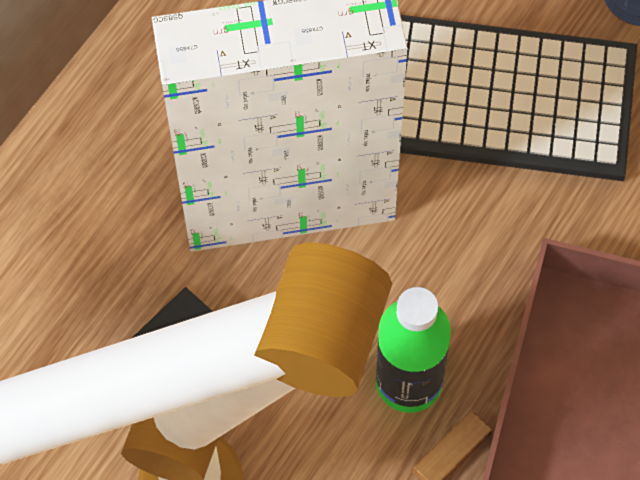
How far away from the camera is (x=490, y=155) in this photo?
1.64 m

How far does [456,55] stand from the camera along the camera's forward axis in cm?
167.5

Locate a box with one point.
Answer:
(283, 116)

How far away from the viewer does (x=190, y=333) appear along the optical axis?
1106 millimetres

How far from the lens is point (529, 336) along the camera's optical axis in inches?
62.38

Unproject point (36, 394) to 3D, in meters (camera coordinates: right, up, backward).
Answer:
(-0.166, -0.091, -1.128)

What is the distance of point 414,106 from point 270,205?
0.18 metres

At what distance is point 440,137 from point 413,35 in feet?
0.33

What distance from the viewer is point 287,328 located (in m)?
1.07

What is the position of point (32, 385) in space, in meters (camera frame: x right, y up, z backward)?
(-0.169, -0.086, -1.133)

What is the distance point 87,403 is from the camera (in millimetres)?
1118

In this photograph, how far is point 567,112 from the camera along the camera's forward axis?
1.65 meters

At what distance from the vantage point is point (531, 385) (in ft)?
5.14

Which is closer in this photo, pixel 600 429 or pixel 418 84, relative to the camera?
pixel 600 429

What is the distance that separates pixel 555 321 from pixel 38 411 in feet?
1.93

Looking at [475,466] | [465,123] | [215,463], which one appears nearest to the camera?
[215,463]

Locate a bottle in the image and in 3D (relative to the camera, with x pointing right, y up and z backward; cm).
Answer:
(412, 351), at (7.0, -8.4, -144.7)

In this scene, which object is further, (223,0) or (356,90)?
(223,0)

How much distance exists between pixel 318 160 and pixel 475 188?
196 millimetres
